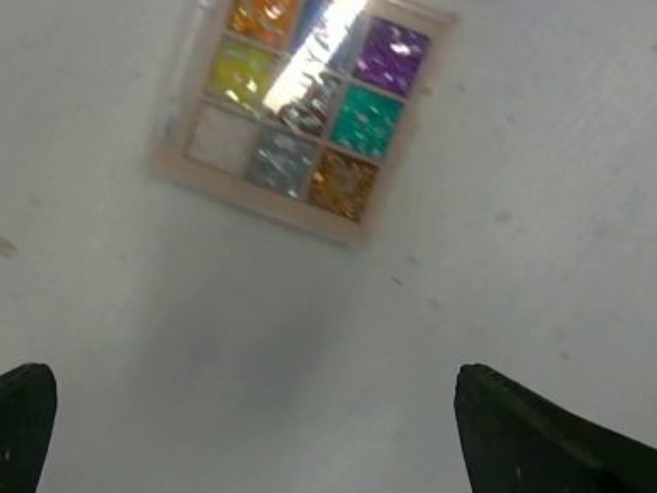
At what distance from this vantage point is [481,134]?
0.674 ft

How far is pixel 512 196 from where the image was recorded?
0.209 meters

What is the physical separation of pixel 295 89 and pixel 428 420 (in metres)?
0.112

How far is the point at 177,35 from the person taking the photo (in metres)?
0.197

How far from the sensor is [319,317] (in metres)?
0.211

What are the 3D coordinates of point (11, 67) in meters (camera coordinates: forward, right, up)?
(0.197, -0.095, 0.053)

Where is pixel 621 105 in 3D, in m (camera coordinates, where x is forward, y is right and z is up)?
(0.206, 0.086, 0.041)

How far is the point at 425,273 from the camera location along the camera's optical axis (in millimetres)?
211

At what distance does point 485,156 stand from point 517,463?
0.115 metres

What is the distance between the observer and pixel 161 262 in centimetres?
20.7

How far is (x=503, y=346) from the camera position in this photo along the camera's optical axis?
215 mm

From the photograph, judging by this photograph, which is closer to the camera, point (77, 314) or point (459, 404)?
point (459, 404)

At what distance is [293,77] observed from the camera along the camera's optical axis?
7.81 inches

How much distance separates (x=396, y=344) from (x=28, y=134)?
5.16 inches

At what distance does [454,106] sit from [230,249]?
0.079 metres

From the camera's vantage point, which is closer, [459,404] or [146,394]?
[459,404]

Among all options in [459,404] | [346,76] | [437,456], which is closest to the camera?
[459,404]

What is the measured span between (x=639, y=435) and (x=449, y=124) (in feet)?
0.392

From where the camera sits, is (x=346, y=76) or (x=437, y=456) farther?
(x=437, y=456)

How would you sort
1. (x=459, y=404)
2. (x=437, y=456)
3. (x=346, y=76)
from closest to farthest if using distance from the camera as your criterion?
(x=459, y=404), (x=346, y=76), (x=437, y=456)

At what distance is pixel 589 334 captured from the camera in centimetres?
21.6

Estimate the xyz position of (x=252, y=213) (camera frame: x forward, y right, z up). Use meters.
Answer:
(0.205, -0.023, 0.010)

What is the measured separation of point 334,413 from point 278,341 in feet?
0.100
